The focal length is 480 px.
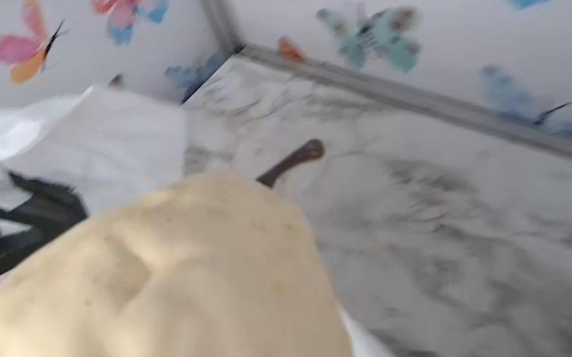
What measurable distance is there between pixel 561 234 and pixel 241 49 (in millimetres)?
518

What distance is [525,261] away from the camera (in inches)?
19.92

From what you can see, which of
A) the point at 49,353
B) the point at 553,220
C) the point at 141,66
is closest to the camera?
the point at 49,353

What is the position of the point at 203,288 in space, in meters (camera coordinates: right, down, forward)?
(-0.012, 0.014, 0.068)

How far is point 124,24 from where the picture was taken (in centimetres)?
71.2

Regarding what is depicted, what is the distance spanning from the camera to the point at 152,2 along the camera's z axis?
73.3 centimetres

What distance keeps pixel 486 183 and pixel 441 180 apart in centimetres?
3.8

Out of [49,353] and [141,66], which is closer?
[49,353]

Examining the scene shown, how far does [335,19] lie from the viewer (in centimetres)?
68.4

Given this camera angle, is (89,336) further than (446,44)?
No

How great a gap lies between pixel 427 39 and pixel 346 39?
113mm

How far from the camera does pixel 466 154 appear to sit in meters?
0.590

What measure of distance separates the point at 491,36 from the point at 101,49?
0.500m

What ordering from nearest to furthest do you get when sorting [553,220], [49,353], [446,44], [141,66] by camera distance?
[49,353] < [553,220] < [446,44] < [141,66]

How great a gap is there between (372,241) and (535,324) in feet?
0.460

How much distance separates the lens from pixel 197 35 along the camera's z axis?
82.3 cm

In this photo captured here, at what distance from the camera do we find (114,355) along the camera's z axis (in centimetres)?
5.8

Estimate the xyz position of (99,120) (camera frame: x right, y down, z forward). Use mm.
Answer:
(-63, -19, 153)

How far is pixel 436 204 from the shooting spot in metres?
0.560

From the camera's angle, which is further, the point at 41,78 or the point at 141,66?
the point at 141,66

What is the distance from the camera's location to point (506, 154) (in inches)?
22.78

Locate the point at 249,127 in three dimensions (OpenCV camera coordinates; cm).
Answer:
(-5.7, -6.8, 69.8)

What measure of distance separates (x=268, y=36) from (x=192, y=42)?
133 mm
